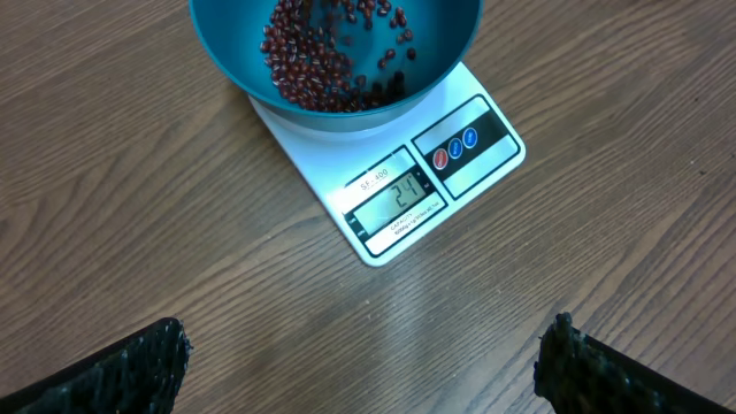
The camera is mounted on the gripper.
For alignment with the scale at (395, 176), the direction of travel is right.
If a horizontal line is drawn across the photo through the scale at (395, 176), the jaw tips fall below it.
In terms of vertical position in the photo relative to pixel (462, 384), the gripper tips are further up.
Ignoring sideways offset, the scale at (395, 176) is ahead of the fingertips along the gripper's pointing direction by 184 mm.
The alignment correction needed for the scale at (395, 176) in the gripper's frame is 19 mm to the right and 27 mm down.
